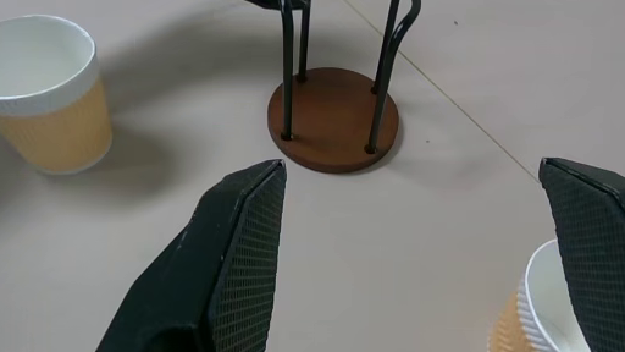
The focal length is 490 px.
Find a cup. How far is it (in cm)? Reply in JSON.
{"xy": [42, 94], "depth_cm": 26.5}
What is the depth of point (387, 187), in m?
0.34
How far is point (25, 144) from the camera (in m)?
0.29
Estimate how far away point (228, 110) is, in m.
0.36
